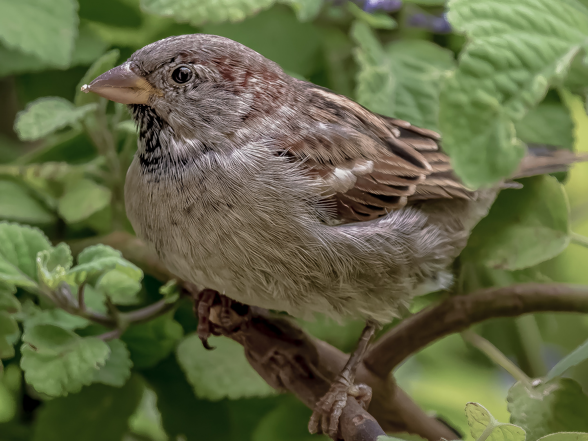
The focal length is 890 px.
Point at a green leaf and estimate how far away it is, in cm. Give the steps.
Location: (522, 226)
Edges: (473, 260), (565, 194)
Apparent size = sqrt((565 - 473)^2 + (260 - 194)^2) = 113 px
Real size ≈ 2.1 cm
Distance = focal length * real size / apparent size = 890 * 2.1 / 113 = 16.5 cm
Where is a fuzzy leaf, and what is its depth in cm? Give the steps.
Location: (401, 77)
Edges: (351, 33), (437, 103)
Apparent size = sqrt((437 - 351)^2 + (103 - 33)^2) = 111 px
Real size ≈ 2.2 cm
Distance = focal length * real size / apparent size = 890 * 2.2 / 111 = 17.6 cm
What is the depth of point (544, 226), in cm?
16.2
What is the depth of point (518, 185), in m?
0.17
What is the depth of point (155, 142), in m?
0.16
